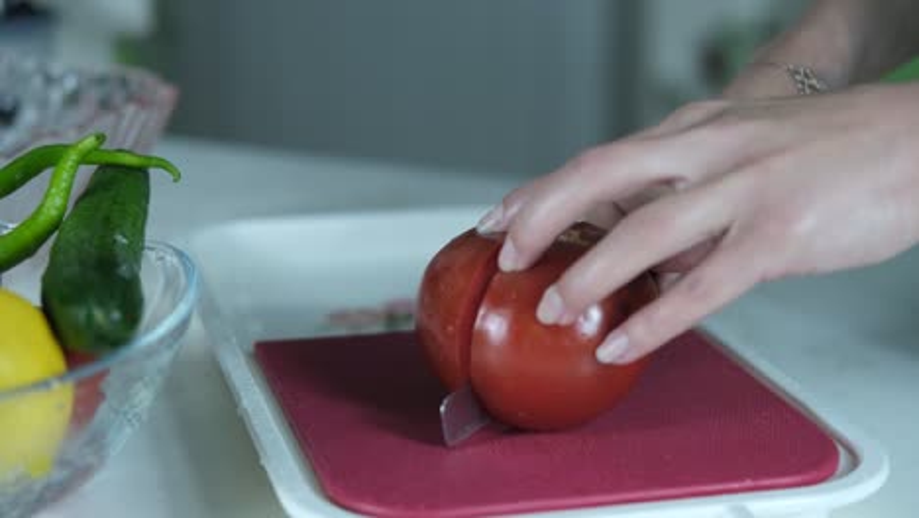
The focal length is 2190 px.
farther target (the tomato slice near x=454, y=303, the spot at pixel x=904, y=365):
spot at pixel x=904, y=365
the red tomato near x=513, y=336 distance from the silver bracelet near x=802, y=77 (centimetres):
29.1
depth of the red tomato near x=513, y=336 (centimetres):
80.5
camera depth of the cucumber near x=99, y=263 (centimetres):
74.7
